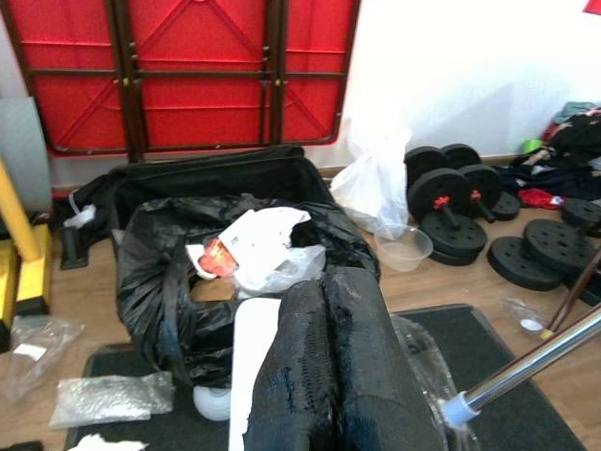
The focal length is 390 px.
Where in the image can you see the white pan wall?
(252, 357)

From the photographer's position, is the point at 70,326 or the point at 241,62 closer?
the point at 70,326

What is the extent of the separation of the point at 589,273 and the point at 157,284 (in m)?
1.064

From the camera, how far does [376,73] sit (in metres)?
1.308

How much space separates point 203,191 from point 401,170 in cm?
62.3

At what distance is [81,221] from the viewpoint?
1.107 metres

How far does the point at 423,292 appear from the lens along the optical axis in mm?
1079

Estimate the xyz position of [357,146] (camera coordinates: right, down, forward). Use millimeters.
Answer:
(191, -261, 1291)

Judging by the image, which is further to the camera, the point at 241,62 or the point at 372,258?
the point at 241,62

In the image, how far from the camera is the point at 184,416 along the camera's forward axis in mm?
743

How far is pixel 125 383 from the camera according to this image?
2.522 feet

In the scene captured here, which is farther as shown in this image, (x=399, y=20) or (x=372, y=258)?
(x=399, y=20)

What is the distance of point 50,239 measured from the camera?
42.25 inches

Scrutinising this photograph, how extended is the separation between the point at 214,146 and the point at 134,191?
38.5 centimetres

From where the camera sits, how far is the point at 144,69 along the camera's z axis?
101.3 centimetres

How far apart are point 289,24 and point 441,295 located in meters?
0.859

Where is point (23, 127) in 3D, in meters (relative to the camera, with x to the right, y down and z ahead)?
(-0.626, -0.221, 0.880)

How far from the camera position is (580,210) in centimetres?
142.6
